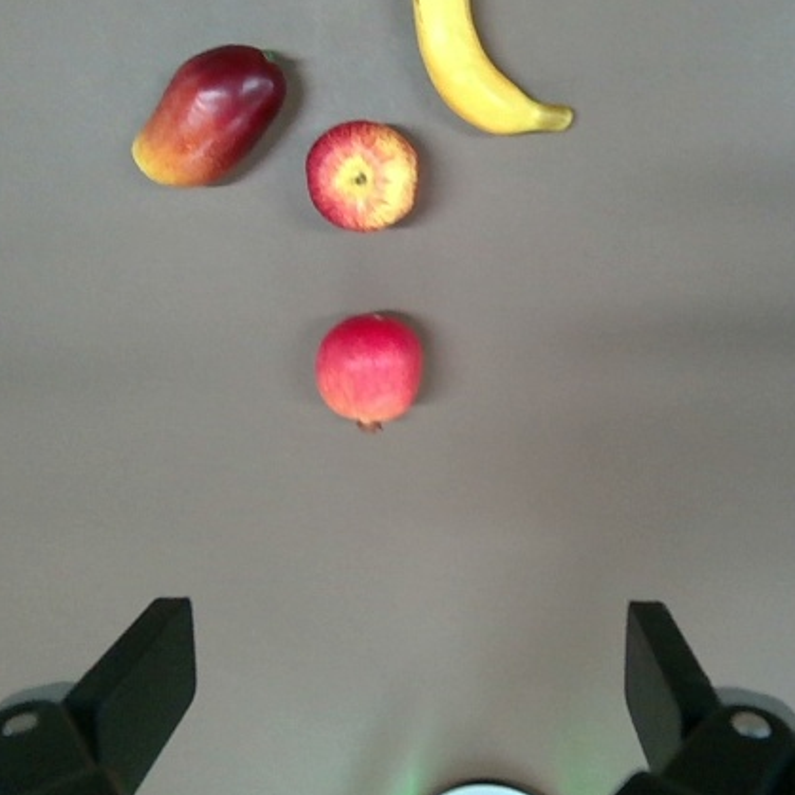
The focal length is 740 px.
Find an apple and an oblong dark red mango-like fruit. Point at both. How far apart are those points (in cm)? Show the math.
Apple: pixel (363, 167), depth ≈ 47.5 cm
Oblong dark red mango-like fruit: pixel (224, 97), depth ≈ 47.9 cm
Offset in the image plane ≈ 10.3 cm
Depth offset = 47.9 - 47.5 = 0.4 cm
Straight-line distance = sqrt(offset in the image plane^2 + depth offset^2) = sqrt(10.3^2 + 0.4^2) = 10.3 cm
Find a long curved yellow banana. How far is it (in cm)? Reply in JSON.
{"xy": [469, 82], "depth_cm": 47.8}
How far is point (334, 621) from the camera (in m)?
0.663
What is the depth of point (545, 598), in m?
0.633
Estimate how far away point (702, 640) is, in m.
0.630
